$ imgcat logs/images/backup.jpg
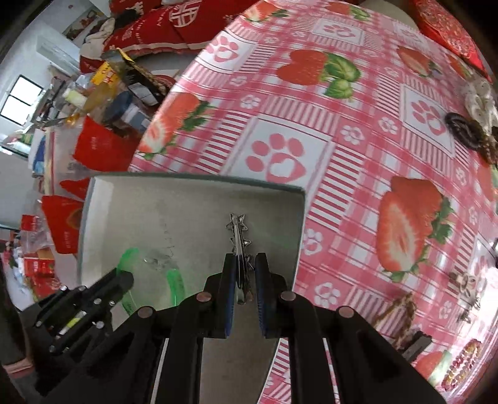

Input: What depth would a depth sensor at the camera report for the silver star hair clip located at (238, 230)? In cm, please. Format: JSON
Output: {"value_cm": 13.0}
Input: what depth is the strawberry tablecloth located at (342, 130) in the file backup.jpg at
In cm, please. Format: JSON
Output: {"value_cm": 13.2}
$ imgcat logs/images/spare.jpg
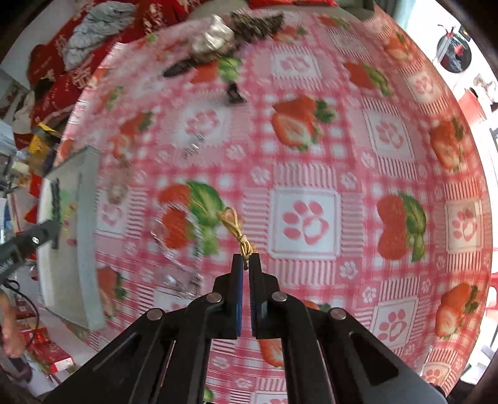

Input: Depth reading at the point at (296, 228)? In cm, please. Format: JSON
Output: {"value_cm": 18.5}
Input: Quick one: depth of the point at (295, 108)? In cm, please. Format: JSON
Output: {"value_cm": 21.0}
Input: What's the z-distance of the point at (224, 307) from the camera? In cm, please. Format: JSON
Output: {"value_cm": 7.0}
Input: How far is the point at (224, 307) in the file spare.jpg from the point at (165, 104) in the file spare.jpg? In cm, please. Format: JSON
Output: {"value_cm": 29.5}
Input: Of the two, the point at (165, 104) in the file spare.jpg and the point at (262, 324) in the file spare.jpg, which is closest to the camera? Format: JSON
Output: {"value": "point at (262, 324) in the file spare.jpg"}
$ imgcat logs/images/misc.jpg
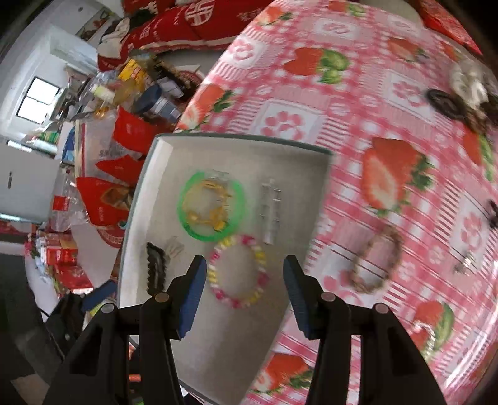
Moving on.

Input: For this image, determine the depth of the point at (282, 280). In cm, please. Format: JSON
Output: {"value_cm": 16.3}
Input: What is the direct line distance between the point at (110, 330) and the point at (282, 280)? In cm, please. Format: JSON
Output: {"value_cm": 14.3}
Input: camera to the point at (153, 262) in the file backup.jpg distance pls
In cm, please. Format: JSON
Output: {"value_cm": 14.7}
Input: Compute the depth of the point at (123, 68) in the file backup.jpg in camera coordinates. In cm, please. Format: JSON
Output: {"value_cm": 30.2}
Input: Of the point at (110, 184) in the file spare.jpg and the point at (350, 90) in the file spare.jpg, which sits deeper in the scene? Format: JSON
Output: {"value": "point at (110, 184) in the file spare.jpg"}
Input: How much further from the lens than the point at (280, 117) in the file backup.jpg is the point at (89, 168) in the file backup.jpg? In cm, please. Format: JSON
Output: {"value_cm": 11.0}
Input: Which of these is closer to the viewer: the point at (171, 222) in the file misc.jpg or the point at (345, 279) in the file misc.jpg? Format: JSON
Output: {"value": "point at (345, 279) in the file misc.jpg"}
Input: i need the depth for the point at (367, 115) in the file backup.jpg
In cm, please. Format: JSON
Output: {"value_cm": 12.7}
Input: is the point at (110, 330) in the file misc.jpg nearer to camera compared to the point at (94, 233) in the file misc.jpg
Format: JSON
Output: {"value": true}
